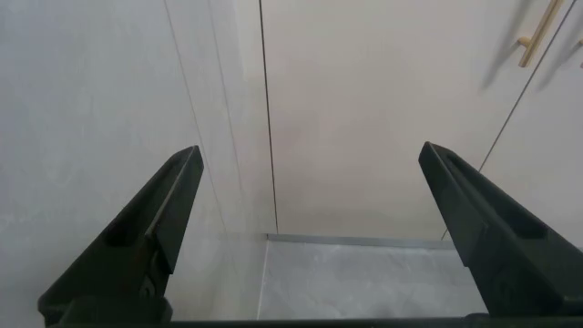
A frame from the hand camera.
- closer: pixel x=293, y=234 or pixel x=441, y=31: Pixel x=441, y=31.
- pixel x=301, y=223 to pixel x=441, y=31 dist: 18.8 inches.
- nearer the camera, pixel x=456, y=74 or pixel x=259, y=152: Pixel x=456, y=74.
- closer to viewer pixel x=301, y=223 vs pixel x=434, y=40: Pixel x=434, y=40.
